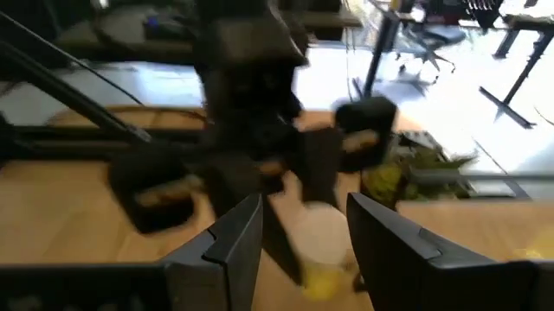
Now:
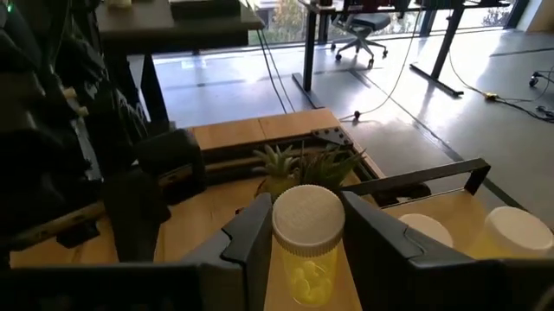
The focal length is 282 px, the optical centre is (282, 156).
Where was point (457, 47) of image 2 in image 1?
[537, 75]
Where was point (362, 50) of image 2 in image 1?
[428, 64]
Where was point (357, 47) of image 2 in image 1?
[423, 60]
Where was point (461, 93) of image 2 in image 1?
[534, 125]
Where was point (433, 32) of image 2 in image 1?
[509, 54]
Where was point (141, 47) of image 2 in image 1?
hidden
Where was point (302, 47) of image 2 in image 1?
[365, 53]
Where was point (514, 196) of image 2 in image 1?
out of view
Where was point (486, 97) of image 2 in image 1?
out of view
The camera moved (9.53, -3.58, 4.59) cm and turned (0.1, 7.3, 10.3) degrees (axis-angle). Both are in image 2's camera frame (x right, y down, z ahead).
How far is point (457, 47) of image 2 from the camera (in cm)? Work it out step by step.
In image 1: (537, 75)
Lens distortion: small
Without the rotation = (537, 75) rotated by (-0.1, -7.3, -10.3) degrees = (462, 46)
Disparity in x = 462 - 457 = 5 px, too small to triangulate
Estimated depth ~ 356.7 cm
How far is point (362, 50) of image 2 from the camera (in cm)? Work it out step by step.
In image 1: (428, 64)
Lens distortion: small
Without the rotation = (428, 64) rotated by (-0.1, -7.3, -10.3) degrees = (368, 49)
Disparity in x = 368 - 362 = 6 px, too small to triangulate
Estimated depth ~ 345.5 cm
